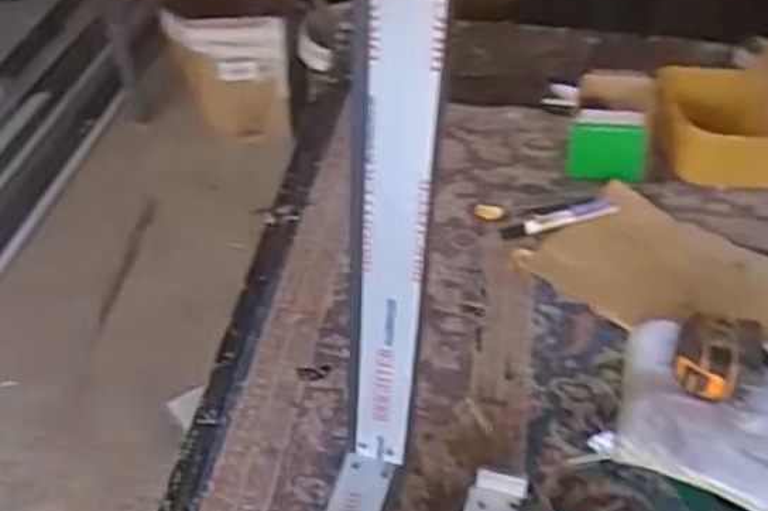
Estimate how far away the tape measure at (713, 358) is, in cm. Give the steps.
Edges: (672, 358), (764, 358)
True size ≈ 8.4 cm
Size in the image = 764 - 672 = 92 px
Focal length ≈ 860 px
Depth = focal length × true size / size in the image = 860 × 8.4 / 92 = 78.5 cm
